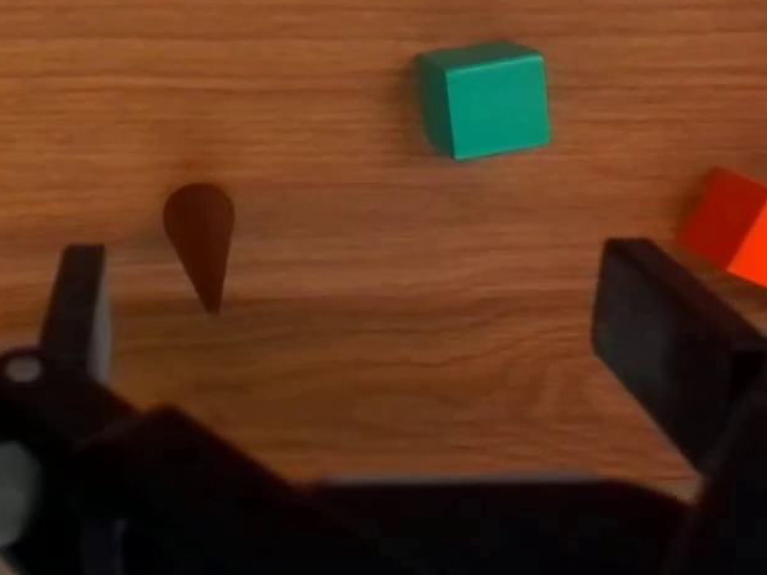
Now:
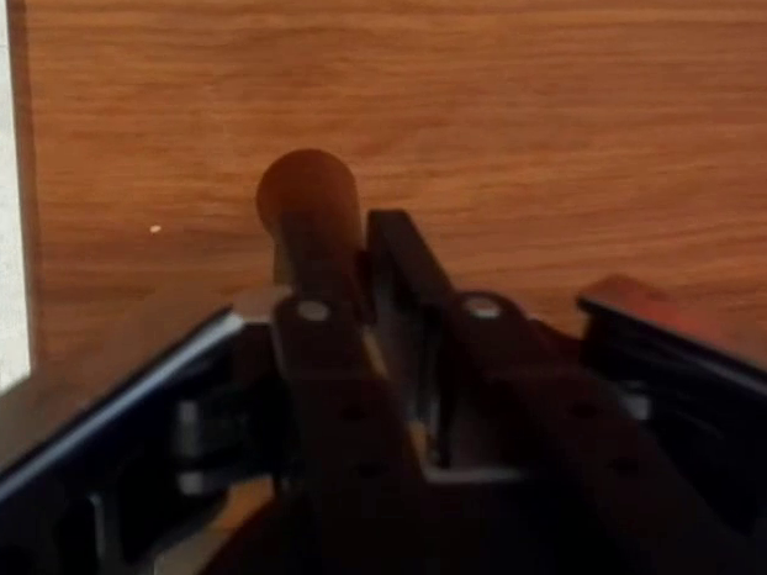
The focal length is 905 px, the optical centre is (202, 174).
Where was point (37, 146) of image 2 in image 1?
out of view
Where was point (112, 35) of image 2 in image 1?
out of view
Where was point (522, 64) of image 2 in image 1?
[43, 120]
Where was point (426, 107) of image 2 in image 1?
out of view
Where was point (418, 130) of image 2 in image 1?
out of view
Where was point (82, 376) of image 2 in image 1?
on the gripper
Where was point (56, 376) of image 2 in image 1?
on the gripper
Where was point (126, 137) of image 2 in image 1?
out of view
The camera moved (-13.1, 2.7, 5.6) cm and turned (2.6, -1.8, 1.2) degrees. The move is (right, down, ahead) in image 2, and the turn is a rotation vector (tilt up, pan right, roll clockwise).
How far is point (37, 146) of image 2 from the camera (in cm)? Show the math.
In image 1: out of view, so can't triangulate
Estimated depth ≈ 25.2 cm
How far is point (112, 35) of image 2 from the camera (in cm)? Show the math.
In image 1: out of view, so can't triangulate
Estimated depth ≈ 24.5 cm
